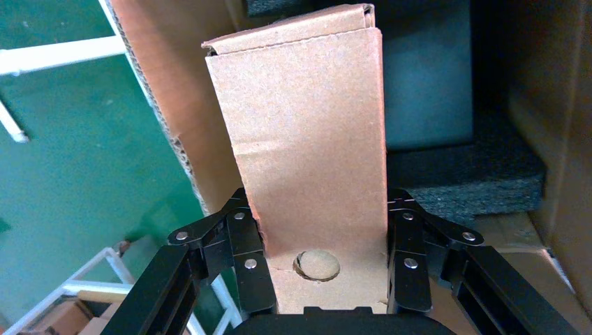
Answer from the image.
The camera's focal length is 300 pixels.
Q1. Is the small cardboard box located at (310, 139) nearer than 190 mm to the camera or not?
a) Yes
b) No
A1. a)

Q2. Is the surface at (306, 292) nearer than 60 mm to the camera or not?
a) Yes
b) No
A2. b)

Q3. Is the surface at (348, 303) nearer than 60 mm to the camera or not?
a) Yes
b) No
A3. b)

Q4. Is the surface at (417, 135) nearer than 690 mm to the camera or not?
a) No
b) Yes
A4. b)

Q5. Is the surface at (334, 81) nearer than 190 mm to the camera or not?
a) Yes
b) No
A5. a)

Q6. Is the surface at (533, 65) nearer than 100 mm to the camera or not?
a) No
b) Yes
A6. a)

